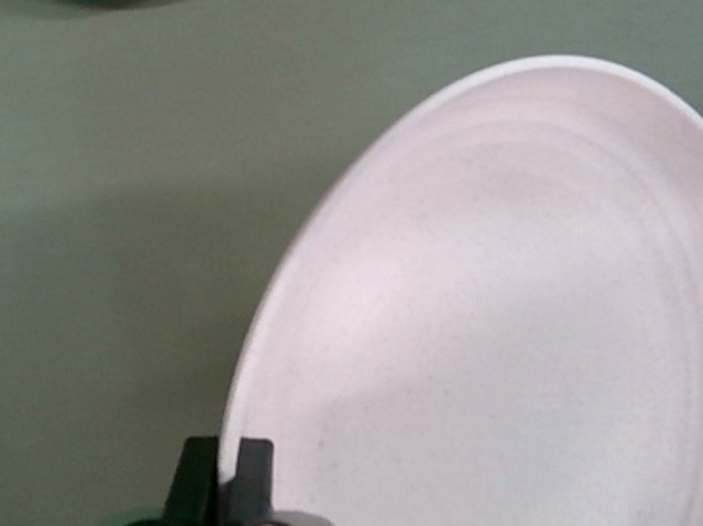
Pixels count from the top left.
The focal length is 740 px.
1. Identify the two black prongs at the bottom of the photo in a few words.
Gripper fingers
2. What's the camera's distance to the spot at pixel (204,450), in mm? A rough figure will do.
152
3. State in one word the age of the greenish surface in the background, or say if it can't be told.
Unknown
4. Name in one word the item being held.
Plate
